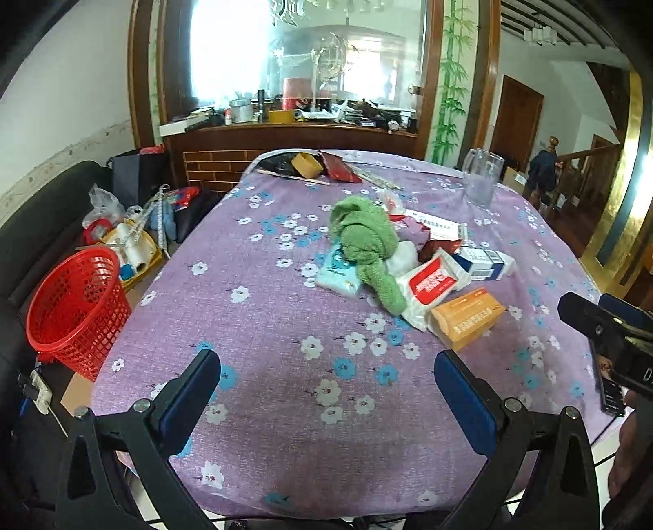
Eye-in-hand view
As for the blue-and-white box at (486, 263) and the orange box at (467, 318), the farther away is the blue-and-white box.
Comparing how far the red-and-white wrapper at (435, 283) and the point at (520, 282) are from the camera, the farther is the point at (520, 282).
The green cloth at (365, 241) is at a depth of 26.3 centimeters.
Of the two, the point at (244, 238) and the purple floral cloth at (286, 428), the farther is the point at (244, 238).
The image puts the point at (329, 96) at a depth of 88.8 centimeters.
